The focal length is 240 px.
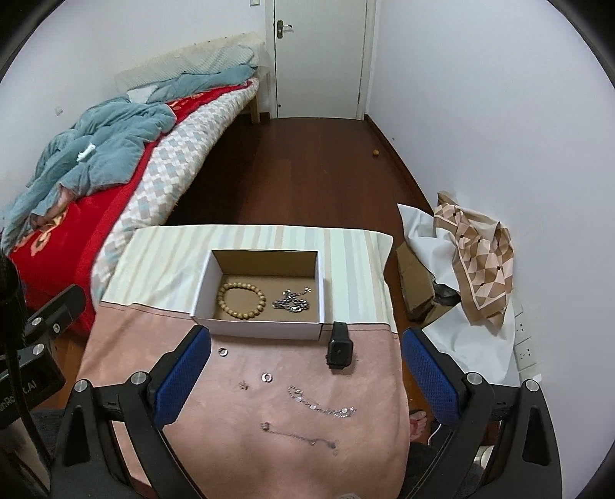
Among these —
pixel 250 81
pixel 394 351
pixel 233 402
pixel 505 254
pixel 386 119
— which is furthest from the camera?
pixel 386 119

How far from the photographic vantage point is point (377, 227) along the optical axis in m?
1.130

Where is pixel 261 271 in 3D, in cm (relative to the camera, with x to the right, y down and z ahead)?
(-7.6, 1.7, 40.4)

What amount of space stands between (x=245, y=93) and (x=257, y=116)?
68.5cm

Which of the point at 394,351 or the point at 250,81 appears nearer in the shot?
the point at 394,351

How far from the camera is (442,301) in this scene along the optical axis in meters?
0.667

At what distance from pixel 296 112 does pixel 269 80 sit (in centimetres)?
43.8

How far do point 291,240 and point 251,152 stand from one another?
4.528ft

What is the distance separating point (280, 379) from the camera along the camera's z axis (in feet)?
1.020

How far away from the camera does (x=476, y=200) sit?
73.6cm

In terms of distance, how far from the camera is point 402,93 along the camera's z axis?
118.4cm

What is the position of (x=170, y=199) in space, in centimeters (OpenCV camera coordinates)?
(-39.4, -18.0, 59.3)

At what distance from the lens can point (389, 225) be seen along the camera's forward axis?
1144 millimetres

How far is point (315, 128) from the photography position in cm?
186.3

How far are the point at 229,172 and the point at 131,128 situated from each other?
823 millimetres

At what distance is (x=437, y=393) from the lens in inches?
2.70

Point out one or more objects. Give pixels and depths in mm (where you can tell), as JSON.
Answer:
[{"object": "earring", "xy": [243, 385], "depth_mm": 302}, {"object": "pink cloth", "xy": [215, 441], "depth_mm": 246}, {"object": "black smartwatch", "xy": [339, 347], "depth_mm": 296}, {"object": "silver chain bracelet", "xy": [291, 301]}, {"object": "wooden bead bracelet", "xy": [241, 301]}, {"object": "white door", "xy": [318, 57], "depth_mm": 1523}]

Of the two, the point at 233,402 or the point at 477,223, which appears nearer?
the point at 233,402
